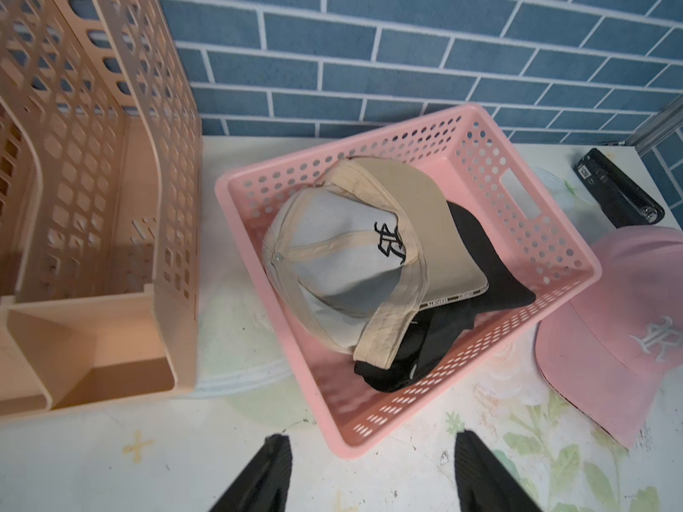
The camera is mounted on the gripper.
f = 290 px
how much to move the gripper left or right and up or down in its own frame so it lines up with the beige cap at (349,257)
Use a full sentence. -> In the gripper frame, pointing the fingers straight at the beige cap at (349,257) calls for a shift of 2.2 cm left and 2.1 cm down.
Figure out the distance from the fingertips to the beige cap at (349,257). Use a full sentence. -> The gap between the jaw tips and the beige cap at (349,257) is about 18.7 cm.
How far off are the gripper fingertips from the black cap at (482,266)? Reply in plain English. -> Straight-line range from the fingertips to the black cap at (482,266): 28.9 cm.
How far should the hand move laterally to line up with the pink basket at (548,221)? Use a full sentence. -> I need to move sideways to line up with the pink basket, and the move is 21.5 cm right.
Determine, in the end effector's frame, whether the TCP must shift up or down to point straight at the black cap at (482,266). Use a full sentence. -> To aim directly at the black cap at (482,266), the end effector must shift, in its own frame, down.
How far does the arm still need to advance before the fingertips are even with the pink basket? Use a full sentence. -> Along where the gripper points, the separation between its tips and the pink basket is 27.7 cm.
